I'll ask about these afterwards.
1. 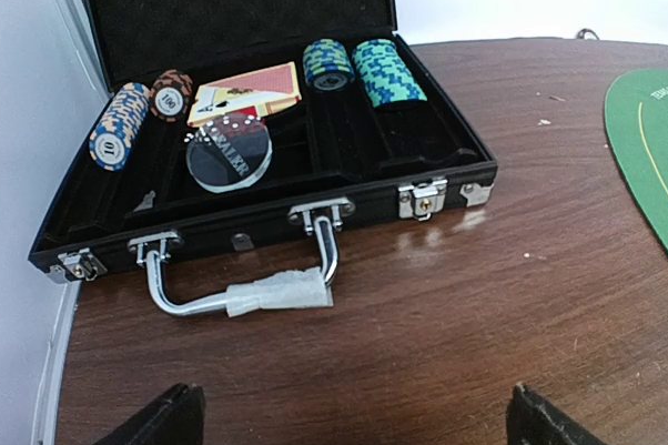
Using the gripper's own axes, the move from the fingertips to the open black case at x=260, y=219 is 48 mm to the left, 7 mm up and 112 mm forward.
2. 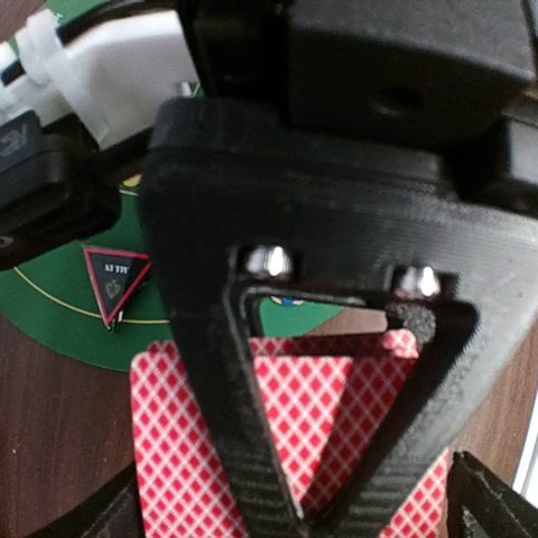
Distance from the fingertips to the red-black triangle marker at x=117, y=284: 205 mm.
